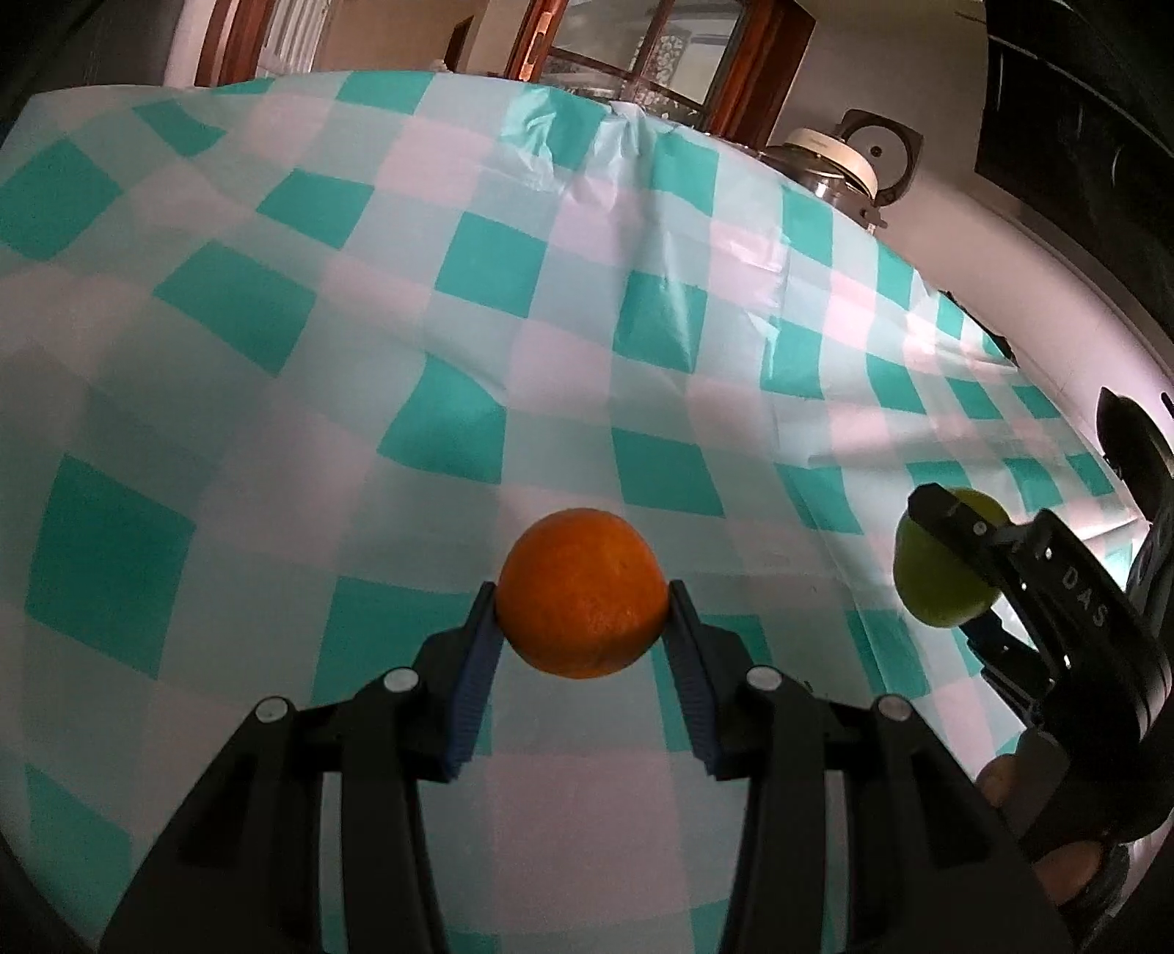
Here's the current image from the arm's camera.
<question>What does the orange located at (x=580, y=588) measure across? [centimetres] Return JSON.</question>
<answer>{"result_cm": 4}</answer>
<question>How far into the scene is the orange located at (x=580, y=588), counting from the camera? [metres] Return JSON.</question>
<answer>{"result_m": 0.10}</answer>
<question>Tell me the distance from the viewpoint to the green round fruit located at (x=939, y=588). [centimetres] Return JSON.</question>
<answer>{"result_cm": 14}</answer>
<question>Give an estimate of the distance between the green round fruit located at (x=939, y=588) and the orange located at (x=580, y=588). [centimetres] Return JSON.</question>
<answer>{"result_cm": 15}</answer>
